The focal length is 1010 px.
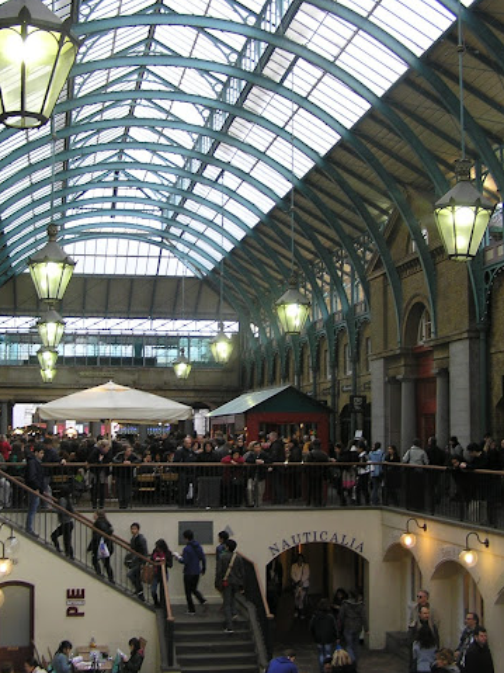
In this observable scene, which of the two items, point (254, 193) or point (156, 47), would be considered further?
point (254, 193)

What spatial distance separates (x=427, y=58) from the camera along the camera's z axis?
919 inches

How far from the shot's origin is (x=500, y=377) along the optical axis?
80.2 ft

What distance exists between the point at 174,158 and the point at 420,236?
21.0m

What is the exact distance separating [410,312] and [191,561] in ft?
38.6

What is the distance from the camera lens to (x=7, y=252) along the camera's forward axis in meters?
47.0

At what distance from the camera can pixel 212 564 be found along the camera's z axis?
80.1ft

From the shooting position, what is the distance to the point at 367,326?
36337mm

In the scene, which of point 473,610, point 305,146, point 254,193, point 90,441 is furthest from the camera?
point 254,193

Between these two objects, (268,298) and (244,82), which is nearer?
(244,82)

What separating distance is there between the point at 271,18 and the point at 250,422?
11.4m

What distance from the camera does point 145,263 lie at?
6409 cm

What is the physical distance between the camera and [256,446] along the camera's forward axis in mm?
25323

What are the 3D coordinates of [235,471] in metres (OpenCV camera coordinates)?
(-0.41, 3.26, 24.40)

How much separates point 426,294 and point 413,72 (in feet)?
21.8

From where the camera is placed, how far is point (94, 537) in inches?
874

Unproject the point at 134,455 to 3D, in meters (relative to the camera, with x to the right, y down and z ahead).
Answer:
(-3.00, 3.03, 25.60)

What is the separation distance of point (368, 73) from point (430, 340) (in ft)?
24.1

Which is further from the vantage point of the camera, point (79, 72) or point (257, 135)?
point (257, 135)

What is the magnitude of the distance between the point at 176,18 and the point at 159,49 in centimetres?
892

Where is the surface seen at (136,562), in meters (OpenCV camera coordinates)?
(-2.53, 4.97, 22.16)

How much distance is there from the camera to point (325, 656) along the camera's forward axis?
2000 centimetres

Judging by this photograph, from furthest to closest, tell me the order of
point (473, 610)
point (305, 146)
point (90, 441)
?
point (305, 146) → point (90, 441) → point (473, 610)
